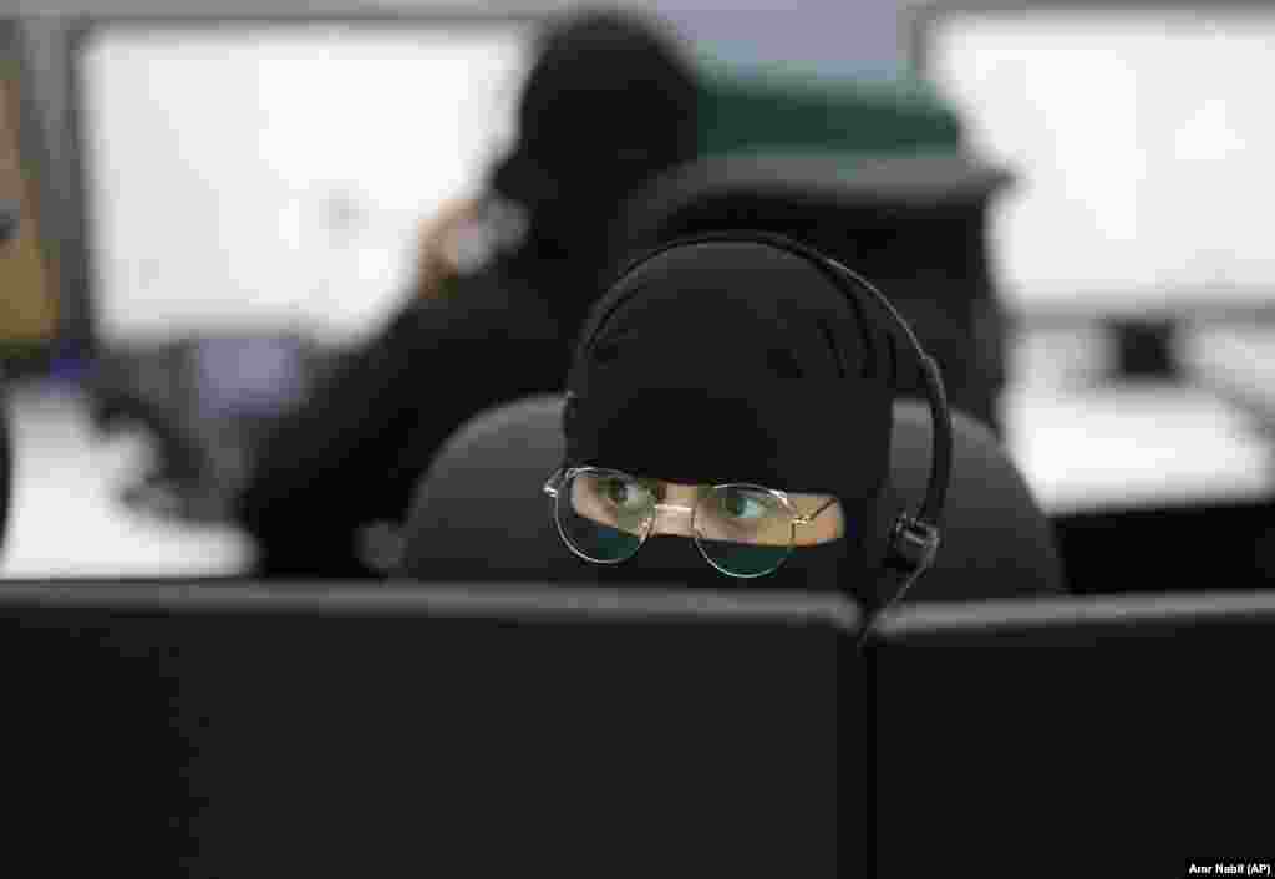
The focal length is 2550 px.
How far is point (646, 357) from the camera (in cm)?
143.6
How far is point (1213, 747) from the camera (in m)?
1.201
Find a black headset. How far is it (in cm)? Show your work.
Location: (904, 528)
Opposite edges: (721, 234), (943, 513)
Size in the image = sqrt((943 - 721)^2 + (513 - 234)^2) = 357 px
True size: about 19.3 cm
Distance from the camera = focal length * true size / size in the image = 2550 * 19.3 / 357 = 137.9 cm
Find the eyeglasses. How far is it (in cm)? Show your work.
Location: (710, 521)
Opposite edges: (554, 506), (809, 523)
Size in the image = sqrt((809 - 554)^2 + (523 - 506)^2) = 256 px
True size: about 14.2 cm
Distance from the camera = focal length * true size / size in the image = 2550 * 14.2 / 256 = 141.4 cm
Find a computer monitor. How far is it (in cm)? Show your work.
Location: (278, 163)
Opposite edges: (87, 228), (523, 75)
Size in the image = sqrt((523 - 87)^2 + (228 - 75)^2) = 462 px
True size: about 47.0 cm
Distance from the camera = focal length * true size / size in the image = 2550 * 47.0 / 462 = 259.4 cm
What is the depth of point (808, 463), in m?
1.425
